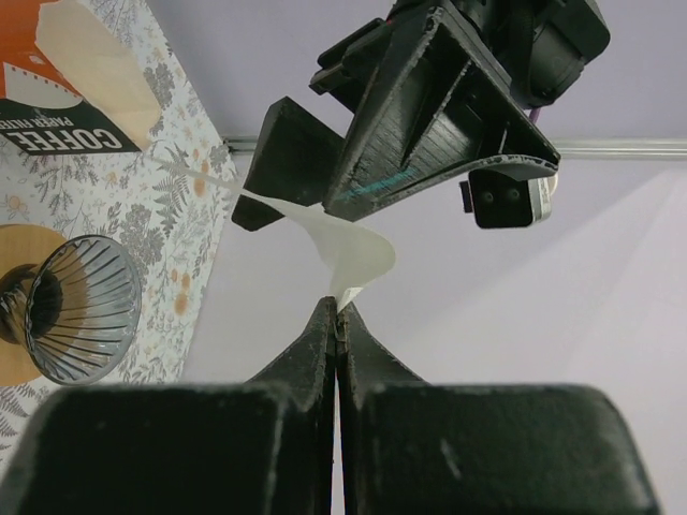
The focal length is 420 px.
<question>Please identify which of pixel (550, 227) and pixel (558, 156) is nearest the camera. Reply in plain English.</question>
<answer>Pixel (558, 156) is nearer.</answer>
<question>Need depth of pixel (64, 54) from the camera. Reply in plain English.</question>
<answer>31.2 cm, roughly.</answer>
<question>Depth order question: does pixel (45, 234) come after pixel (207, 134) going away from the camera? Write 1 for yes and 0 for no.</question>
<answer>0</answer>
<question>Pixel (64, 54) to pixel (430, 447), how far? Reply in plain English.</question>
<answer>Roughly 39.1 cm.</answer>
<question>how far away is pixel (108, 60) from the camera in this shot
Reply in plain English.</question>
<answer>That's 35.5 cm.</answer>
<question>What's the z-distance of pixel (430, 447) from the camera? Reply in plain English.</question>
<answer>That's 3.1 cm.</answer>
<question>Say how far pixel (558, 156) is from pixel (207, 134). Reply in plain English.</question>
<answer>Around 70.8 cm, point to point.</answer>
